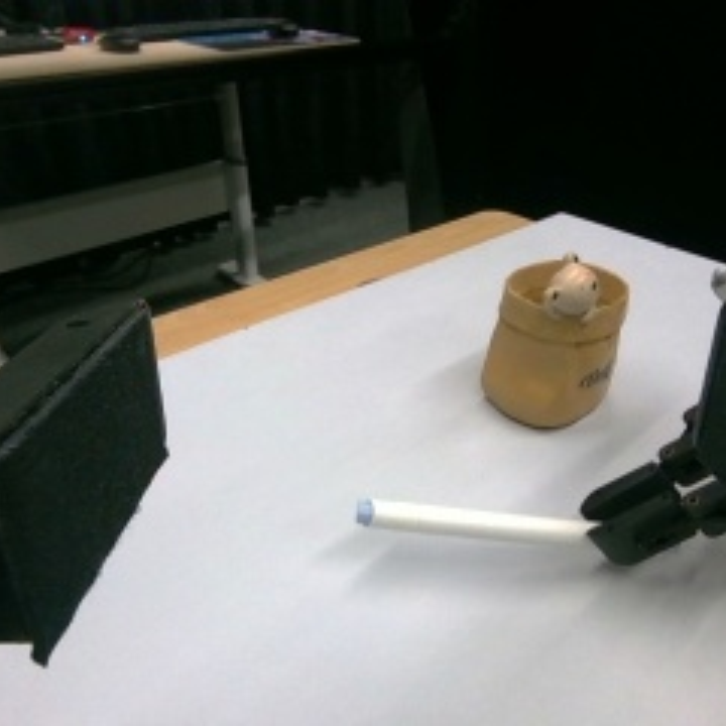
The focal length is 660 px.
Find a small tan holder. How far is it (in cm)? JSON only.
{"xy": [552, 355], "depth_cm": 37.3}
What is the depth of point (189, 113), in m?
2.172
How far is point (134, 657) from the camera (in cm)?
26.9
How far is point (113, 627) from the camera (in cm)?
28.1
